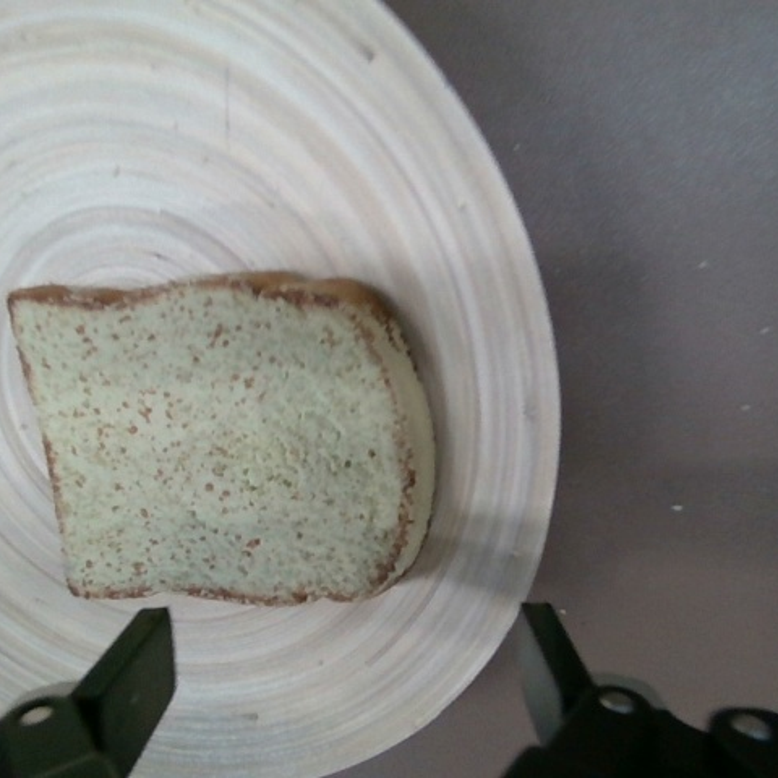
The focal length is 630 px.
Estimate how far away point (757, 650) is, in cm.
21.5
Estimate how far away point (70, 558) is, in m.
0.23
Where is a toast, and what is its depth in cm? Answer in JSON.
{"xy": [221, 438], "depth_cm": 20.6}
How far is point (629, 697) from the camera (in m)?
0.10
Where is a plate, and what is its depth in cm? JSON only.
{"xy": [192, 164], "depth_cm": 19.7}
